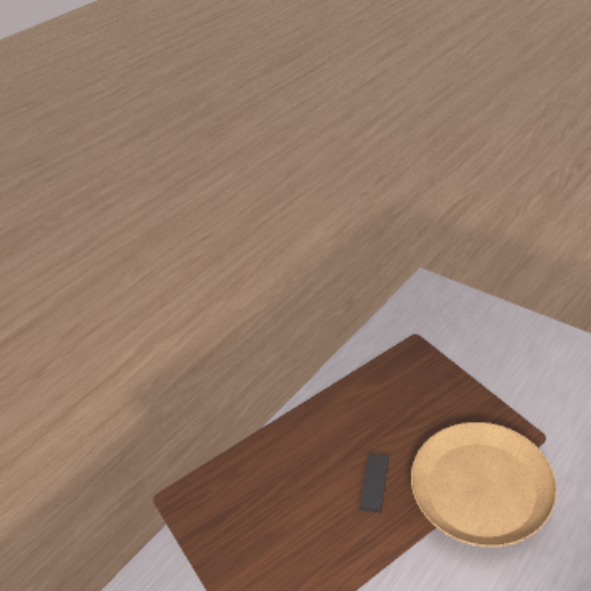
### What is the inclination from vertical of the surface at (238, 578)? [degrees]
90

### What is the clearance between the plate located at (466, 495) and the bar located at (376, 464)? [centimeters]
4

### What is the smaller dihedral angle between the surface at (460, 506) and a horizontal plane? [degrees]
0

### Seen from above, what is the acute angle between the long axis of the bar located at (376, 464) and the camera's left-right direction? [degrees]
77

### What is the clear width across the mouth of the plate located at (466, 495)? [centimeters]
21

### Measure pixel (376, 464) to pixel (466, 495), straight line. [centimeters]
14

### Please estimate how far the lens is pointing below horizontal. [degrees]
41

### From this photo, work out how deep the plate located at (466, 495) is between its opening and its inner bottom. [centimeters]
2

